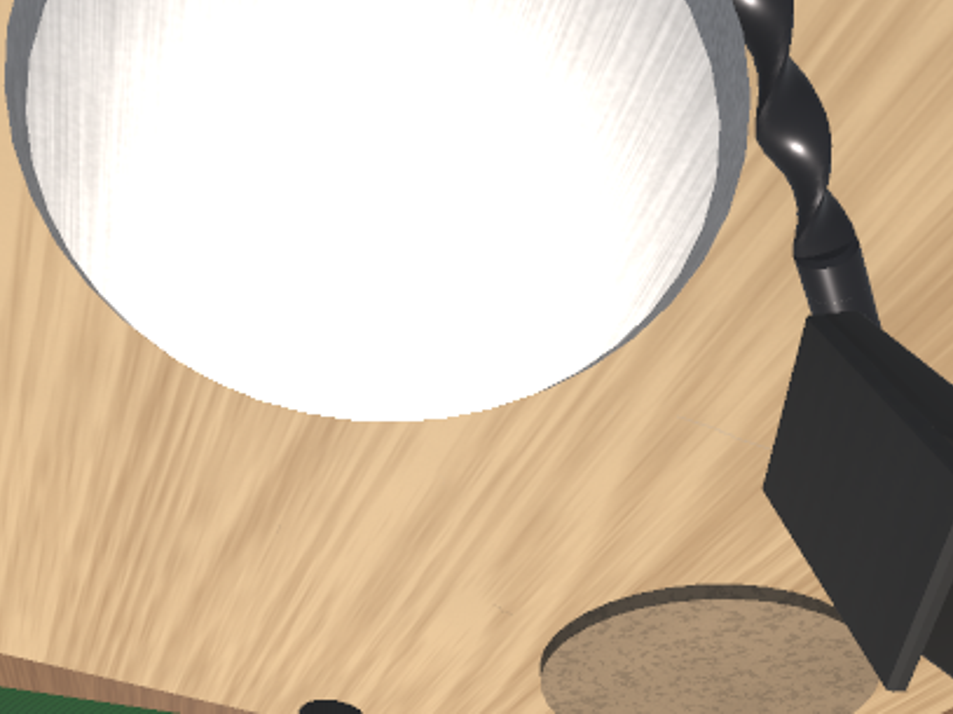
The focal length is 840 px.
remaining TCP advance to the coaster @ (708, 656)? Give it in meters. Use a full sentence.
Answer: In the pointing direction, the distance still to close between the jaws and the coaster @ (708, 656) is 0.073 meters.
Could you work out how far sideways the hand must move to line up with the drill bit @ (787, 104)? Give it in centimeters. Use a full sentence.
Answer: Compared with the fingertips, the drill bit @ (787, 104) sits off to the side by 5.7 centimeters to the right.
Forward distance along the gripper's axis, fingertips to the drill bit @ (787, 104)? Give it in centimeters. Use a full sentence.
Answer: For the fingertips to be even with the drill bit @ (787, 104), the arm must advance 4.1 centimeters.
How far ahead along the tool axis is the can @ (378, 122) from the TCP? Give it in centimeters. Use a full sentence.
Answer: The approach-axis offset between the TCP and the can @ (378, 122) is 1.7 centimeters.
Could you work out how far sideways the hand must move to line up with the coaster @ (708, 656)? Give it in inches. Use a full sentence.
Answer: Compared with the fingertips, the coaster @ (708, 656) sits off to the side by 3.4 inches to the right.
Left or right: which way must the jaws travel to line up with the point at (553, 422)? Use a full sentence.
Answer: Relative to the gripper, the point at (553, 422) is on the right.
